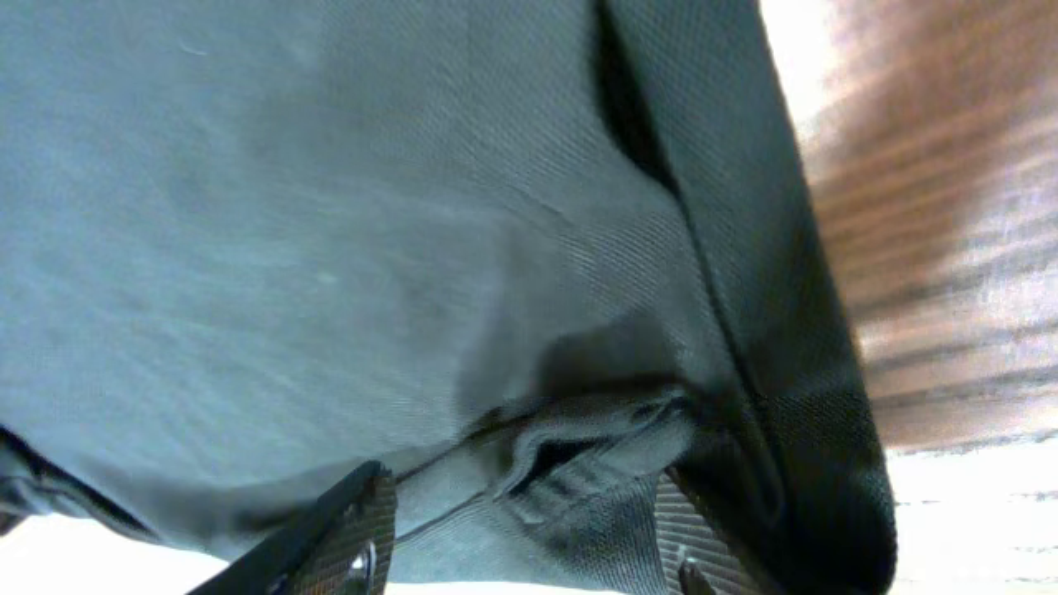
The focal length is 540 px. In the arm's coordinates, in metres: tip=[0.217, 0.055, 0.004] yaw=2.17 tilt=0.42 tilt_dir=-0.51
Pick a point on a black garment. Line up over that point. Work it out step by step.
Black garment: at (409, 232)
Spot straight below the gripper: (545, 445)
Gap right in the picture ≈ -0.029 m
Gap up in the picture ≈ 0.037 m
Picture right, in the arm's axes = (cos(yaw), sin(yaw)) = (cos(2.17), sin(2.17)) = (-0.564, 0.826)
Picture up, in the arm's axes = (-sin(yaw), cos(yaw)) = (-0.826, -0.564)
Move = gap right * picture right + gap up * picture up = -0.029 * (-0.564, 0.826) + 0.037 * (-0.826, -0.564) = (-0.014, -0.045) m
Target = tip + move = (0.217, 0.055) + (-0.014, -0.045) = (0.203, 0.010) m
Length of the move = sqrt((-0.014)^2 + (-0.045)^2) = 0.047 m
Lined up before moving (within 0.02 m)? 0.047 >= 0.02, so no
